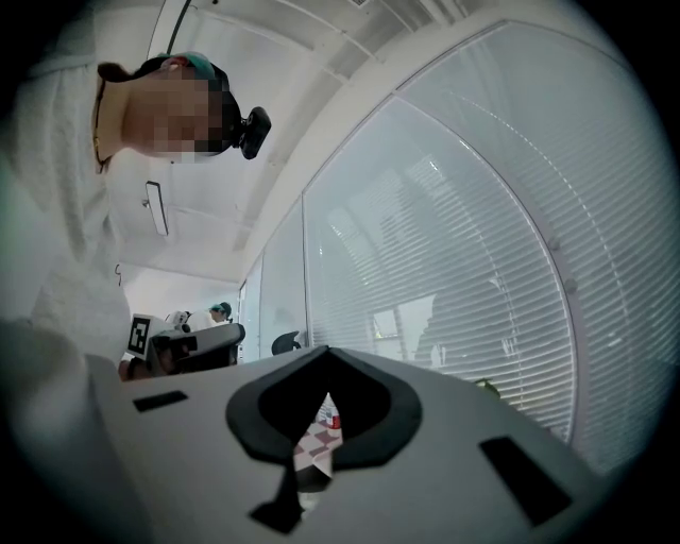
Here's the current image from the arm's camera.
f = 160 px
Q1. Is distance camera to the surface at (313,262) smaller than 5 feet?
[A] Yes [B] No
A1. [A]

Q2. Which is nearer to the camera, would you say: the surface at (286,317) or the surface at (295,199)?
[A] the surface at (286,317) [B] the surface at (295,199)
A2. [A]

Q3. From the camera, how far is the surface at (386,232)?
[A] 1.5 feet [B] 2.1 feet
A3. [B]

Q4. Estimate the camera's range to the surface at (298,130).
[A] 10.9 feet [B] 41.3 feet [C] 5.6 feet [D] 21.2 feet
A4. [C]

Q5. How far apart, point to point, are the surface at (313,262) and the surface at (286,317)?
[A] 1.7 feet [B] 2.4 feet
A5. [A]

